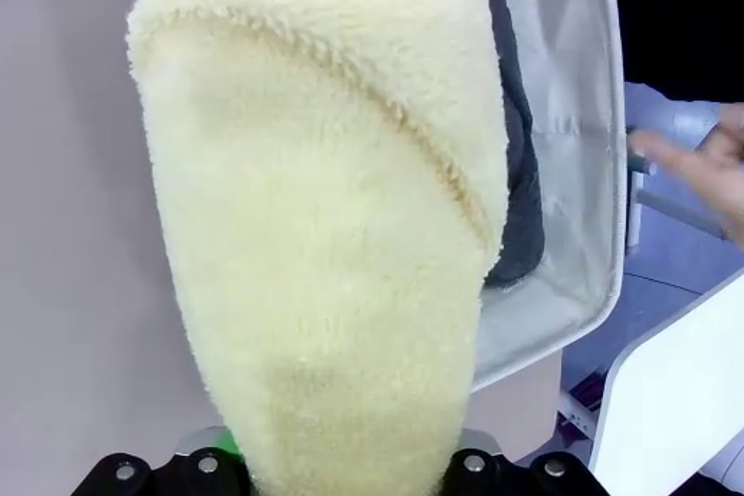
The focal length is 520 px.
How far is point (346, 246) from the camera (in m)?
0.083
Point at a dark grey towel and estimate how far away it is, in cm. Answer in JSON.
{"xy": [523, 237], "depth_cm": 34.8}
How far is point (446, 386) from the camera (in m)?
0.098
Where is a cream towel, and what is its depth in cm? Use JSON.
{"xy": [315, 65], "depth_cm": 7.0}
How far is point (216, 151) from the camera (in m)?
0.081
